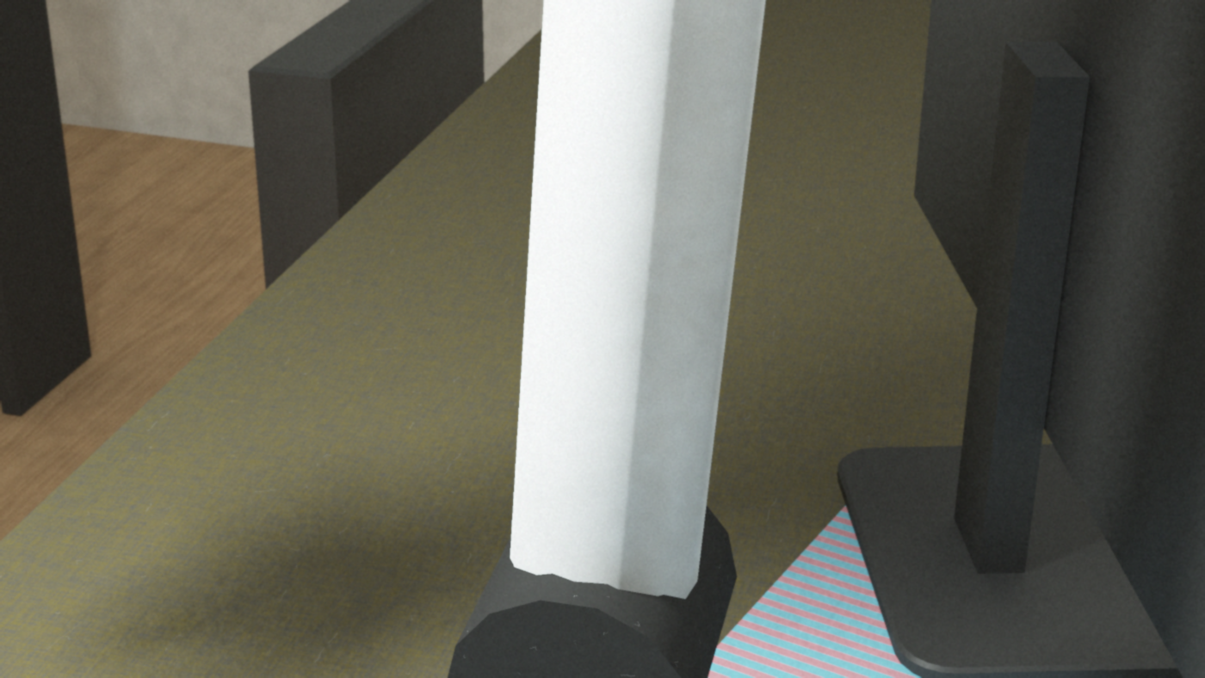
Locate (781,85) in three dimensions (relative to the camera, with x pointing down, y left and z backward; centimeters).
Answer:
(-23.9, -16.9, -171.7)

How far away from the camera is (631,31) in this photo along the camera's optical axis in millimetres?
552

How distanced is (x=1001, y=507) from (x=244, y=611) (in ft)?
1.286

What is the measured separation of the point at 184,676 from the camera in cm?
88.4

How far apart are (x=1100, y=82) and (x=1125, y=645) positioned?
0.913 feet

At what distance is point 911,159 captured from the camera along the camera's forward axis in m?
1.540

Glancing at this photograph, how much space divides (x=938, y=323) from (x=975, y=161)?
0.224 meters

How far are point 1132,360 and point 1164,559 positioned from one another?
3.51 inches

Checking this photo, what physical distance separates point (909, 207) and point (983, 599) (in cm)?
56.6

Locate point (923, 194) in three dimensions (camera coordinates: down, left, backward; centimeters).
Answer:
(-9.3, -20.8, -118.0)

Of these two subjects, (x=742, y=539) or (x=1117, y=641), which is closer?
(x=1117, y=641)

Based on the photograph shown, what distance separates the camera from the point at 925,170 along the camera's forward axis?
3.843ft

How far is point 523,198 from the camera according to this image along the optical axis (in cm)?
145.3

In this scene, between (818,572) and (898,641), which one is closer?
(898,641)

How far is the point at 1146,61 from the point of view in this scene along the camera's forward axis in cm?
76.4

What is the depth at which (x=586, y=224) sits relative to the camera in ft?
1.919

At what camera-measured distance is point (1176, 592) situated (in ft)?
2.424

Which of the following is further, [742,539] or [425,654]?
[742,539]

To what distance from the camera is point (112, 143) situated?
416.7 centimetres

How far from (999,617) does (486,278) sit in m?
0.521

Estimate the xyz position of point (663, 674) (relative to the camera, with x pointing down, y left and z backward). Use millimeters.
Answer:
(117, -21, -635)
